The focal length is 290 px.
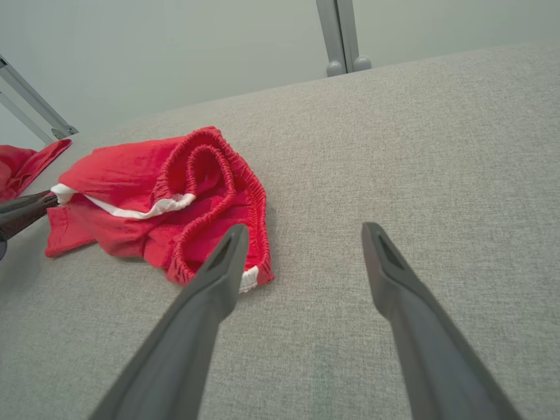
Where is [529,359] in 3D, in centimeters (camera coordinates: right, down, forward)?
(12.6, 7.6, 13.4)

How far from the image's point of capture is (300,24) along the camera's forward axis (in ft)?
2.136

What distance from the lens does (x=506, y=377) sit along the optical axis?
134mm

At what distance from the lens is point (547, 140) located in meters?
0.204

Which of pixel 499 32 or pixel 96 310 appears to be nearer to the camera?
pixel 96 310

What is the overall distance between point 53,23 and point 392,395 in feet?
3.597

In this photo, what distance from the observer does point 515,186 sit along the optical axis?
0.622 ft

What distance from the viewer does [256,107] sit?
386 millimetres

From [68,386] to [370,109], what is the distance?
35.8 cm

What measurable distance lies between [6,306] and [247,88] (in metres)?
0.700

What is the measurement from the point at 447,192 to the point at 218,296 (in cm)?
18.9

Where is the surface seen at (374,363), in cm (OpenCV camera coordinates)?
(5.3, 8.6, 15.7)

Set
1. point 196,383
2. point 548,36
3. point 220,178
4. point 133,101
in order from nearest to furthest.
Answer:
point 196,383 → point 220,178 → point 548,36 → point 133,101

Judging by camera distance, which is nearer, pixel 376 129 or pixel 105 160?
pixel 105 160

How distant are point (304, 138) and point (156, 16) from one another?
0.664 m

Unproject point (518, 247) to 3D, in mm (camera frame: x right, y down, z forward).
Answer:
(146, 23, 165)

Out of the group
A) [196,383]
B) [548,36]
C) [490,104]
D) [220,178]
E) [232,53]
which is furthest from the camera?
[232,53]

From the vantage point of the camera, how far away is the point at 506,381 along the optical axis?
0.436 feet

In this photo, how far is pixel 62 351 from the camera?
237mm

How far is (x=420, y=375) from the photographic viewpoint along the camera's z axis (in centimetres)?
6.1

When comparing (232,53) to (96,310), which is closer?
(96,310)

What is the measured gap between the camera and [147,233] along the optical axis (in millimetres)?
233

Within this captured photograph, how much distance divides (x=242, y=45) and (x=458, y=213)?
70.5cm
